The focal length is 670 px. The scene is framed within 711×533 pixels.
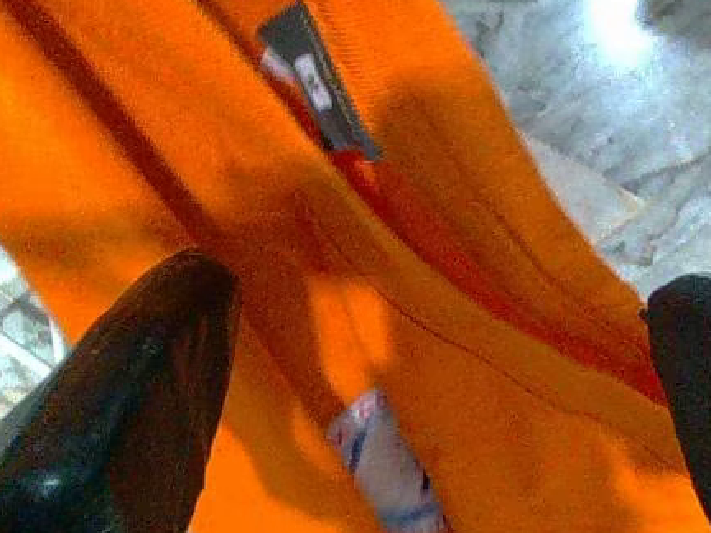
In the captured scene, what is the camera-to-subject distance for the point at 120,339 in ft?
0.24

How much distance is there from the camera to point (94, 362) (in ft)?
0.23

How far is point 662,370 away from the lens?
98 millimetres

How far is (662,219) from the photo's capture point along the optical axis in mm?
934

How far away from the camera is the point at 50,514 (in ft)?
0.20

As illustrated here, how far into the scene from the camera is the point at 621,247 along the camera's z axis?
92.3 centimetres

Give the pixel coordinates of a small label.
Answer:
(310, 73)

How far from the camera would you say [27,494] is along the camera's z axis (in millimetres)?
59

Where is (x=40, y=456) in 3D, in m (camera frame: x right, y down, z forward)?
(-0.028, 0.017, 0.061)

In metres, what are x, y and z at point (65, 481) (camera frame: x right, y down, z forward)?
(-0.025, 0.019, 0.060)

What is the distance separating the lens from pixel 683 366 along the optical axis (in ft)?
0.30
